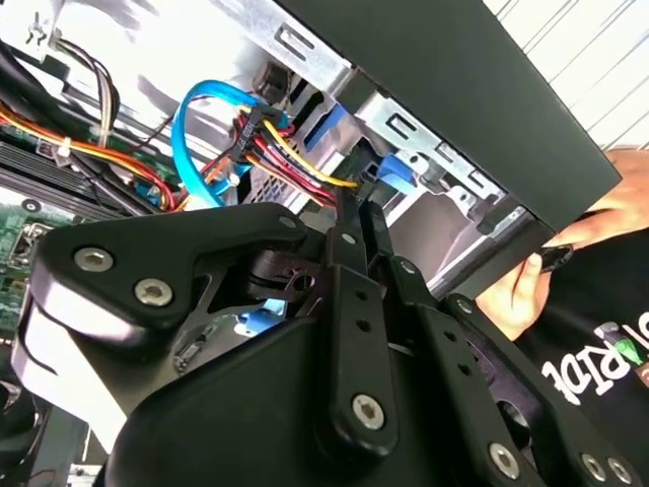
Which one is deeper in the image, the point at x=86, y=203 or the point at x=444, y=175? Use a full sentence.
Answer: Looking at the point at x=444, y=175 and the point at x=86, y=203, the one further back is the point at x=86, y=203.
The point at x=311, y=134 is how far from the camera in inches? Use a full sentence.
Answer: In this image, the depth of the point at x=311, y=134 is roughly 7.9 inches.
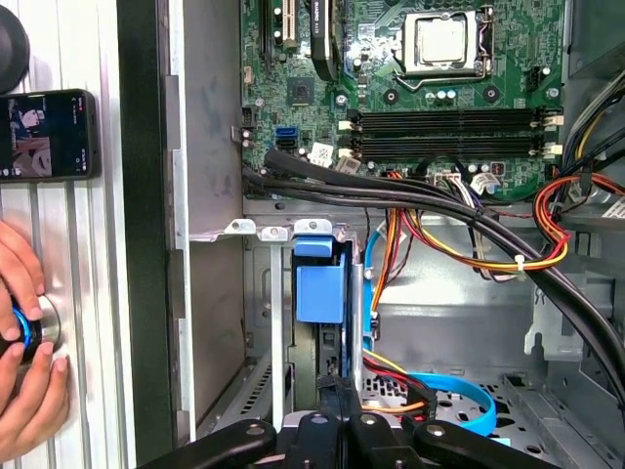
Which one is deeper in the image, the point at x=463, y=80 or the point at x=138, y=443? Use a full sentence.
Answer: Looking at the point at x=138, y=443 and the point at x=463, y=80, the one further back is the point at x=463, y=80.
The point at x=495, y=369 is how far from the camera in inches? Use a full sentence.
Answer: In this image, the depth of the point at x=495, y=369 is roughly 12.8 inches.
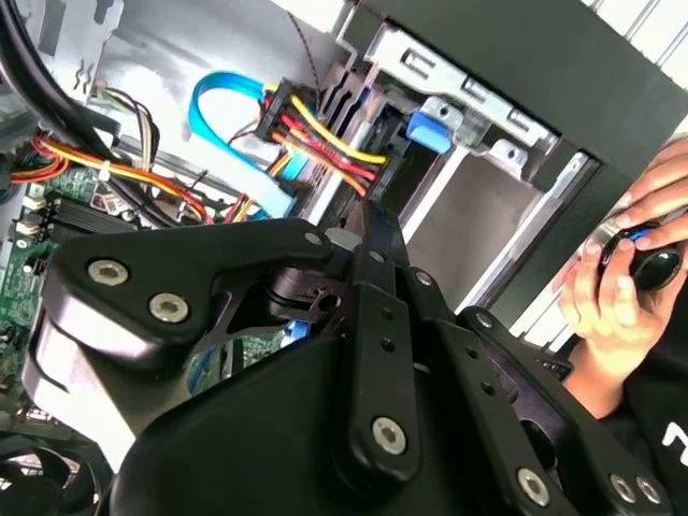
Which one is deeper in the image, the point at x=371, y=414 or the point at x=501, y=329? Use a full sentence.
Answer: Looking at the point at x=501, y=329 and the point at x=371, y=414, the one further back is the point at x=501, y=329.
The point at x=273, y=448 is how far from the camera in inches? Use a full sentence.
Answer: In this image, the depth of the point at x=273, y=448 is roughly 2.5 inches.
